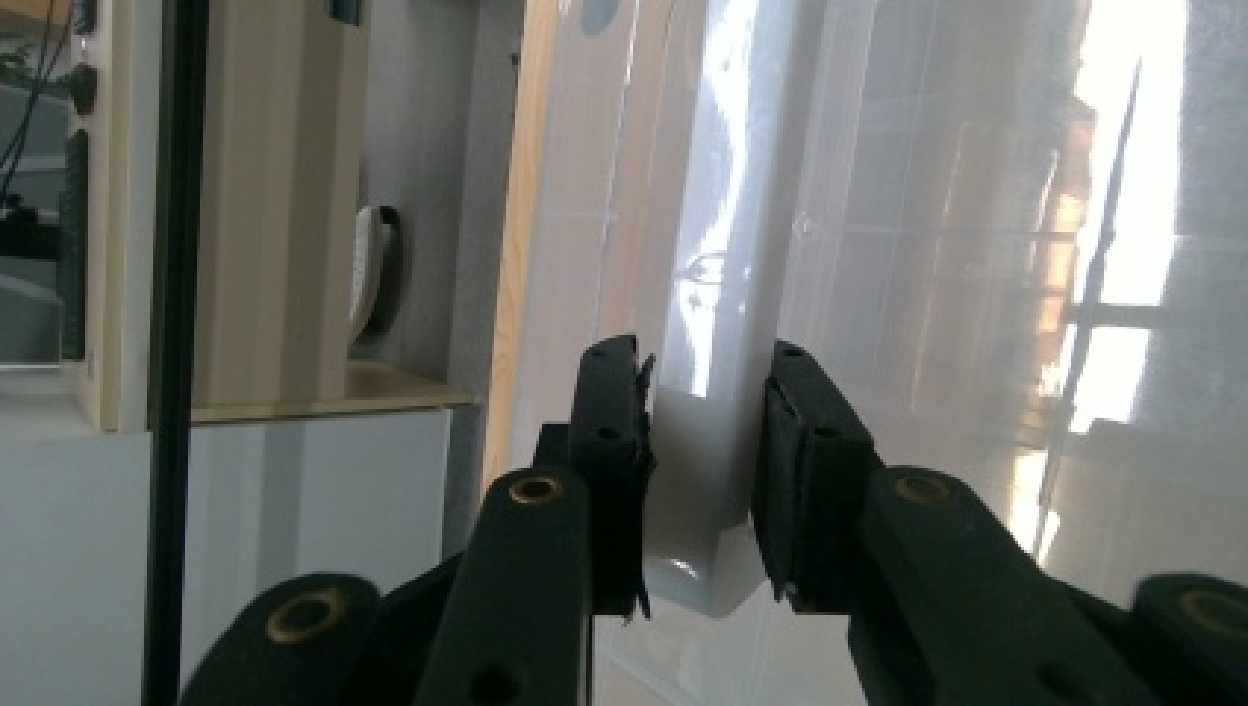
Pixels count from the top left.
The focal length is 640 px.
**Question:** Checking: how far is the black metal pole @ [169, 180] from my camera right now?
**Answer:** about 853 mm

